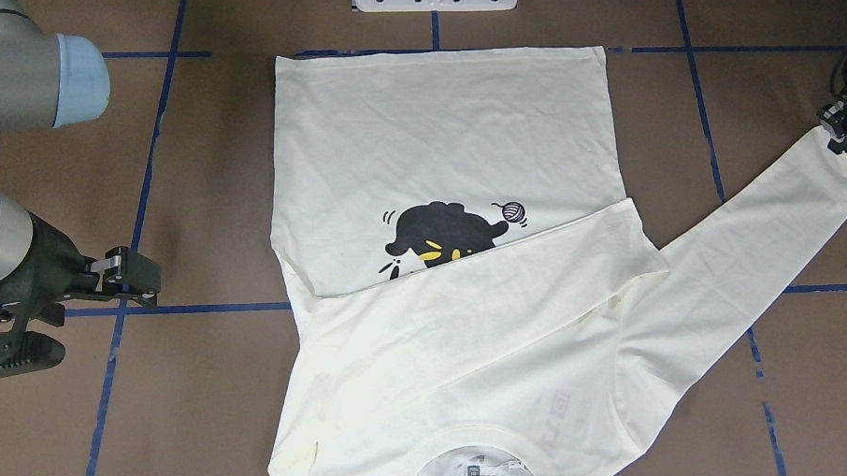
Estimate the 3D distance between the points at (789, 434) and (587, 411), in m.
0.247
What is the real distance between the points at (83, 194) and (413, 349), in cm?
50.2
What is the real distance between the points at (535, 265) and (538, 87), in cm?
28.8
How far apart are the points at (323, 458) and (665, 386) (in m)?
0.413
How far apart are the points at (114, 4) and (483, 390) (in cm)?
82.5
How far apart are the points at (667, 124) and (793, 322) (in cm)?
32.8
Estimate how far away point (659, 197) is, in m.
0.915
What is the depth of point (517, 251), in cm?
86.0
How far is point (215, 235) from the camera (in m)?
0.854
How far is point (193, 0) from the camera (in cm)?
101.5
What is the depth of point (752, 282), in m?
0.862
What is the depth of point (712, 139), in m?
0.959
